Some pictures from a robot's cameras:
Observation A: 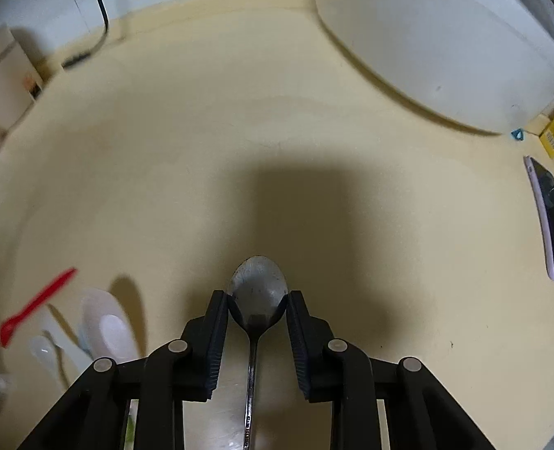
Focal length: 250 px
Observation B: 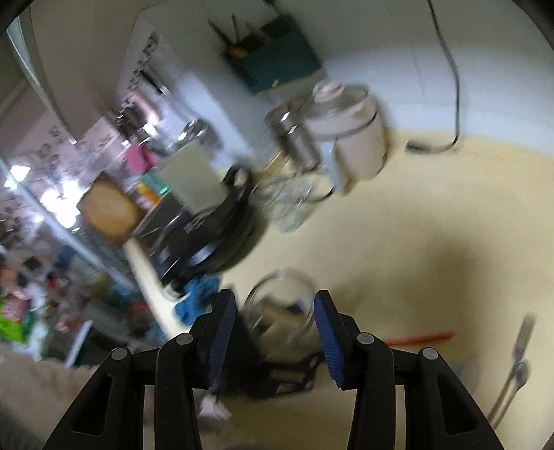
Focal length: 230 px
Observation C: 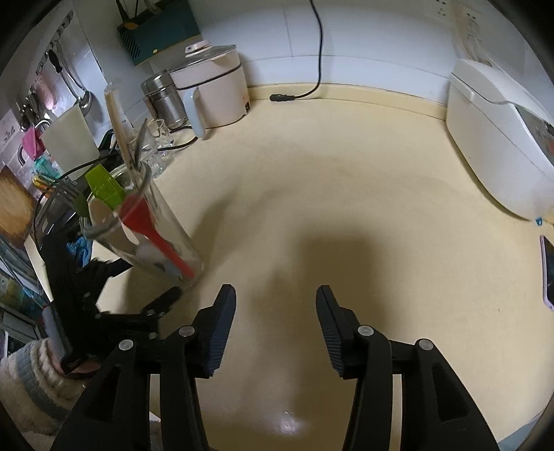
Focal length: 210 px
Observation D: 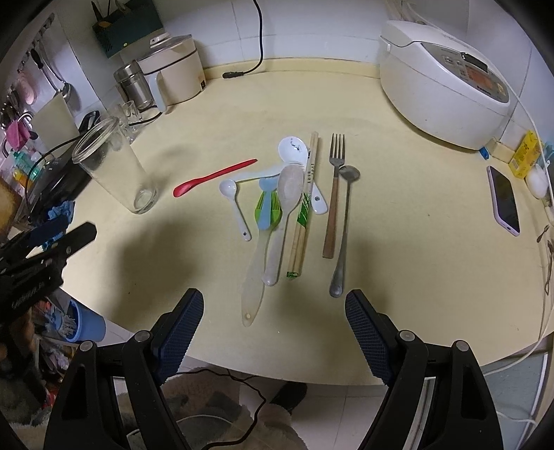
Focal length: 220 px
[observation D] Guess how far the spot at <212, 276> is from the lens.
9.5 inches.
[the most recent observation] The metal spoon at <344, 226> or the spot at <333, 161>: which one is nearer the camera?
The metal spoon at <344, 226>.
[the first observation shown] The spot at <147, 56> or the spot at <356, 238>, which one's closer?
The spot at <356, 238>.
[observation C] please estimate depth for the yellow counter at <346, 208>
10.9 inches.
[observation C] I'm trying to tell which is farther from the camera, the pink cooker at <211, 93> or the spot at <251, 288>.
The pink cooker at <211, 93>.
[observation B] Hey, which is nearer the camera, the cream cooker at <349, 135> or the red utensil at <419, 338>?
The red utensil.
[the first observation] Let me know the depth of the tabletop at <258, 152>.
7.2 inches.
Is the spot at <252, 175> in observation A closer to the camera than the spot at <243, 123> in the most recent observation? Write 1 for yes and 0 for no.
1
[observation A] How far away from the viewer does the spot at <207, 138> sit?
7.5 inches.
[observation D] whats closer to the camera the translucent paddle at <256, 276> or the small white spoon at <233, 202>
The translucent paddle.
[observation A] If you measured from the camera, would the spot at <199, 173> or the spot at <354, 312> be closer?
The spot at <354, 312>.
